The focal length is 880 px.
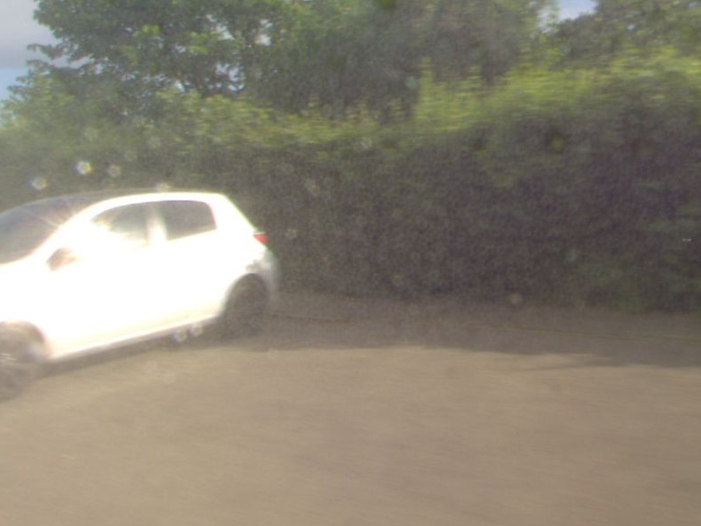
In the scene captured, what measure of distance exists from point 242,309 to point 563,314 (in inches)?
127

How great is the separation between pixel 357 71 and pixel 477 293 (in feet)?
27.5

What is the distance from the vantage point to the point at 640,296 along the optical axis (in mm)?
8655

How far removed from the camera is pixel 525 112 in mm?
9750

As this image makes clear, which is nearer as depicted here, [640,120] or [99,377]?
[99,377]

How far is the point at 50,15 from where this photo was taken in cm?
2580

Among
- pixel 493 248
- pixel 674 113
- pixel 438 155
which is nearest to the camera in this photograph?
pixel 674 113

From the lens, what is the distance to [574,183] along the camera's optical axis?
8.85 meters

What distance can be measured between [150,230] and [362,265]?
3.04m

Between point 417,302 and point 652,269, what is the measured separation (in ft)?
8.89

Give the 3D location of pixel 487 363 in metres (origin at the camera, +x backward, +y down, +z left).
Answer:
(-6.85, 0.76, -1.08)

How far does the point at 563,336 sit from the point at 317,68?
11.7 metres

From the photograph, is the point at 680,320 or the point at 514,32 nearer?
the point at 680,320

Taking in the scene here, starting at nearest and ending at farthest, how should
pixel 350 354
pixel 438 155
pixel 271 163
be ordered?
1. pixel 350 354
2. pixel 438 155
3. pixel 271 163

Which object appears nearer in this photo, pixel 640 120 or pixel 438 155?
pixel 640 120

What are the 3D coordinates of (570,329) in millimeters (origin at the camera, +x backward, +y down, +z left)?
(-7887, 591, -2011)

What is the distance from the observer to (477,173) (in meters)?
9.71

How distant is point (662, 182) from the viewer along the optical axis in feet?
27.4

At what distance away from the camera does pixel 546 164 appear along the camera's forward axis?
9.00m

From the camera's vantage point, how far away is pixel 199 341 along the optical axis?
906cm

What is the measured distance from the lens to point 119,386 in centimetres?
740

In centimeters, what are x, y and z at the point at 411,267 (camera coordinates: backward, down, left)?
(-1044, 5, -74)

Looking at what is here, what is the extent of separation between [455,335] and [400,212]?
2534mm
